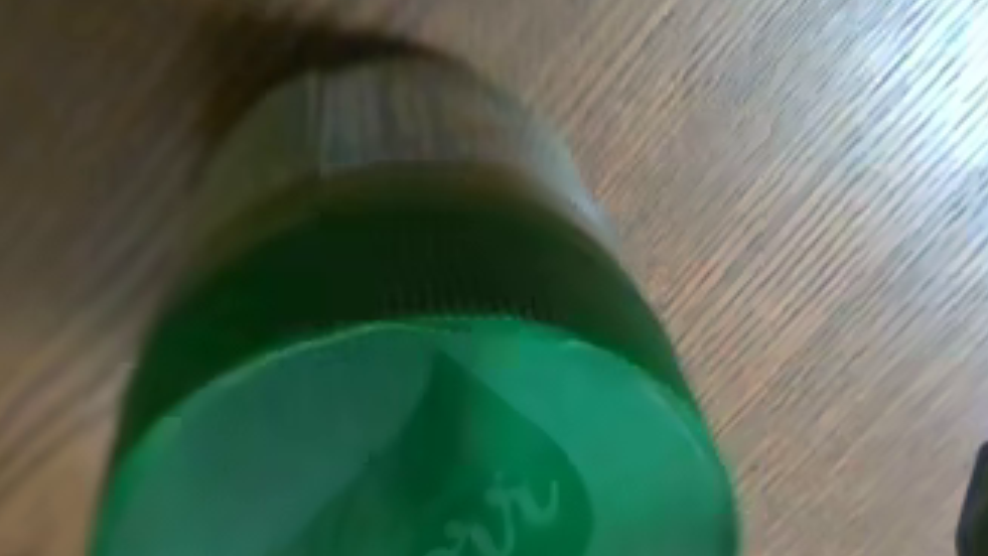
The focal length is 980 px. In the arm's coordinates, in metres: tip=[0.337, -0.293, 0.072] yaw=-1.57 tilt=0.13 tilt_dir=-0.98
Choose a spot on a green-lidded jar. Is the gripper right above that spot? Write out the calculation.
Green-lidded jar: at (421, 488)
Spot straight below the gripper: (460, 495)
Offset right in the image: about -0.004 m
Offset up in the image: about 0.002 m
Image right, in the arm's axes = (cos(yaw), sin(yaw)) = (cos(-1.57), sin(-1.57)) = (0.001, -1.000)
Image up, in the arm's axes = (-sin(yaw), cos(yaw)) = (1.000, 0.001)
Move = offset right * image right + offset up * image up = -0.004 * (0.001, -1.000) + 0.002 * (1.000, 0.001) = (0.002, 0.004) m
Target = tip + move = (0.337, -0.293) + (0.002, 0.004) = (0.339, -0.289) m
Length of the move = sqrt(0.002^2 + 0.004^2) = 0.004 m
Lined up (within 0.02 m)? 0.004 < 0.02, so yes
